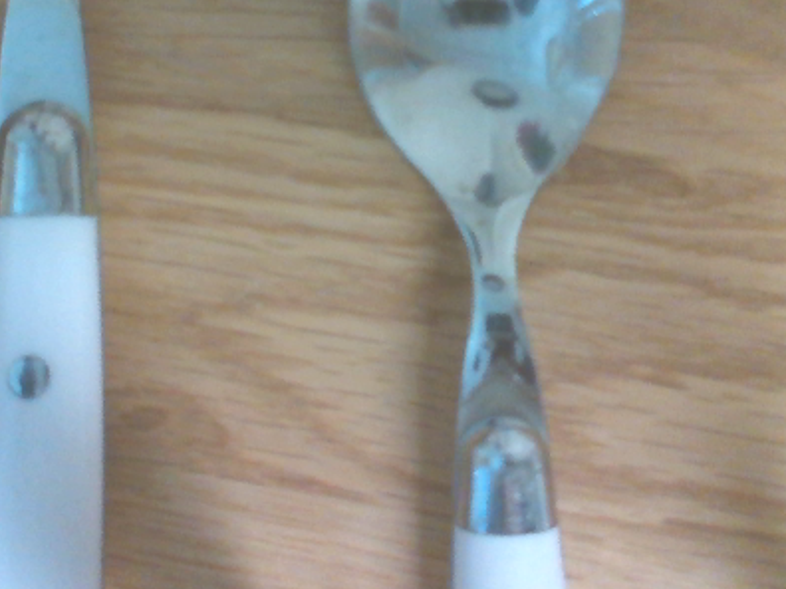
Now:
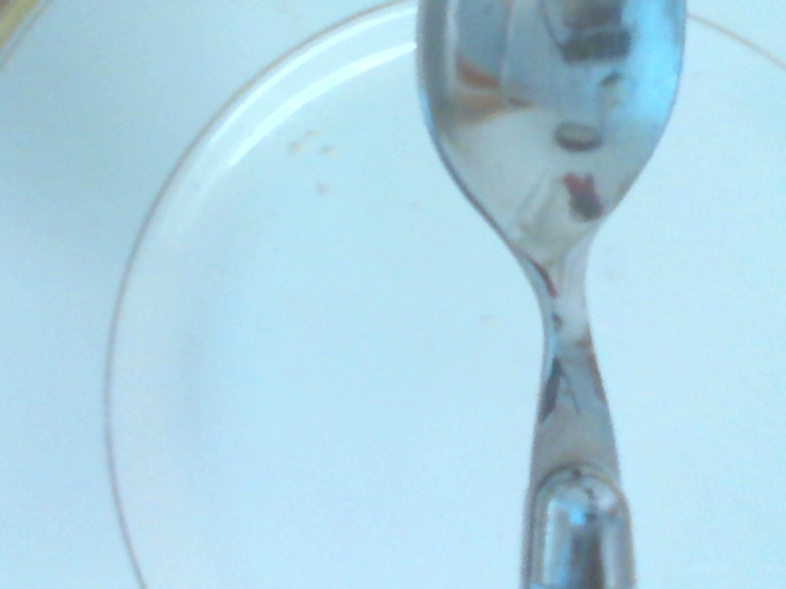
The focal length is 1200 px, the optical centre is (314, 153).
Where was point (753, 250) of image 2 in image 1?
out of view
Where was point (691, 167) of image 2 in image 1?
out of view
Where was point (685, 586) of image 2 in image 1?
out of view
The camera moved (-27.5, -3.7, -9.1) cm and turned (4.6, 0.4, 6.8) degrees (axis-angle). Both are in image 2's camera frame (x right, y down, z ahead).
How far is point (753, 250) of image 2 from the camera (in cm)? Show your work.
Match in image 1: out of view, so can't triangulate
Depth by eye: about 24.4 cm
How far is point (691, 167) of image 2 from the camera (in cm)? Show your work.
Match in image 1: out of view, so can't triangulate
Depth by eye: about 24.6 cm
